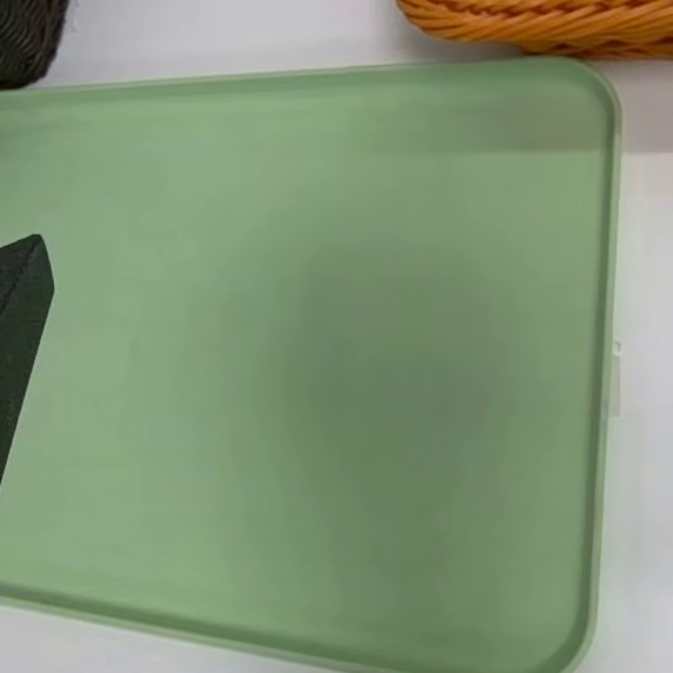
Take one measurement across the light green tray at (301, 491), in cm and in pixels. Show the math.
Actual size: about 27.2 cm
Edge pixels: (226, 644), (253, 78)
Size in pixels = sqrt((253 - 226)^2 + (644 - 78)^2) = 567 px
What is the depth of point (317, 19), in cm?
46.6
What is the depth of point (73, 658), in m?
0.403
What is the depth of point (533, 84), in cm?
40.9
